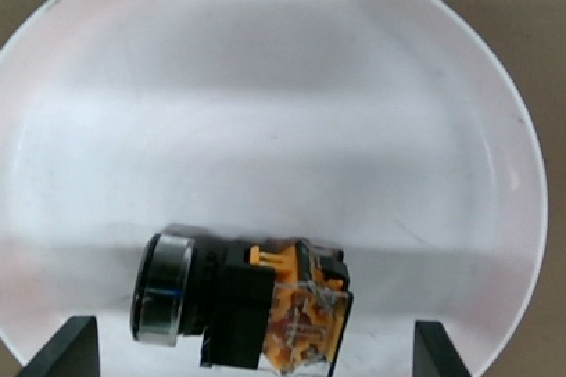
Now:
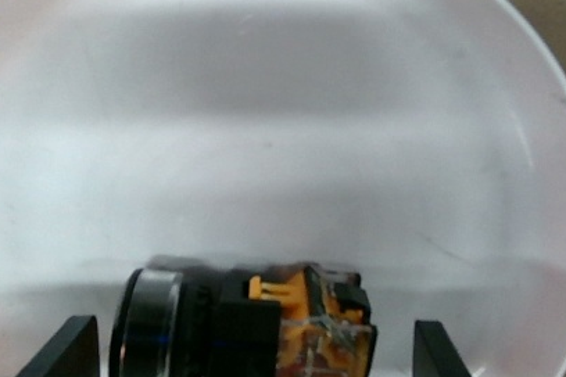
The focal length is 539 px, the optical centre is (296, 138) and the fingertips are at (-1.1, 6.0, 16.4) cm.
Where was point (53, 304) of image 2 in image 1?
[80, 258]
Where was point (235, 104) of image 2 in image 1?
[247, 101]
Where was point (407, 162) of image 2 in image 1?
[388, 160]
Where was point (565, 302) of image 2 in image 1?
[511, 290]
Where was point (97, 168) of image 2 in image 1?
[127, 146]
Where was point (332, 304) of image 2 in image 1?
[317, 273]
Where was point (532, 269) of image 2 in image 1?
[487, 259]
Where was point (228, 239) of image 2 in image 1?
[233, 212]
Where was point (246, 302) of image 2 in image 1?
[247, 267]
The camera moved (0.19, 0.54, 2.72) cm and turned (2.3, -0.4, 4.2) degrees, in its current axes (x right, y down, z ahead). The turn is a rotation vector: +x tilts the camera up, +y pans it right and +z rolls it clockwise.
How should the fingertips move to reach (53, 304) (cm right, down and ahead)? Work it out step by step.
In image 1: (80, 258)
Lens distortion: small
Without the rotation = (80, 258) rotated by (-2.3, 0.4, -4.2) degrees = (92, 296)
Parallax in x = 92 − 53 = 39 px
Pixels from centre = 92 − 296 = -204 px
Depth = (focal length × move right − pixels from centre × move ahead) / parallax = (539 × 0.19 − (-204) × 2.72) / 39 = (102.41 − (-554.88)) / 39 = 657.29 / 39 = 16.9 cm
Right of the camera = (x − centre x) × depth / focal length = (53 − 296) × 16.9 / 539 = -7.6 cm
Down from the camera = (y − centre y) × depth / focal length = (304 − 138) × 16.9 / 539 = 5.2 cm
Offset = (right, down, depth) − fingertips = (-7.6, 5.2, 16.9) − (-1.1, 6.0, 16.4) = (-6.5, -0.8, 0.5) cm
Between the fingers? no
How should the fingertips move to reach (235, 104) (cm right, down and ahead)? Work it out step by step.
In image 1: (247, 101)
Lens distortion: small
Without the rotation = (247, 101) rotated by (-2.3, 0.4, -4.2) degrees = (249, 126)
Parallax in y = 126 − 104 = 22 px
Pixels from centre = 126 − 138 = -12 px
Depth = (focal length × move down − pixels from centre × move ahead) / parallax = (539 × 0.54 − (-12) × 2.72) / 22 = (291.06 − (-32.64)) / 22 = 323.7 / 22 = 14.7 cm
Right of the camera = (x − centre x) × depth / focal length = (235 − 296) × 14.7 / 539 = -1.7 cm
Down from the camera = (y − centre y) × depth / focal length = (104 − 138) × 14.7 / 539 = -0.9 cm
Offset = (right, down, depth) − fingertips = (-1.7, -0.9, 14.7) − (-1.1, 6.0, 16.4) = (-0.6, -6.9, -1.7) cm
Between the fingers? no
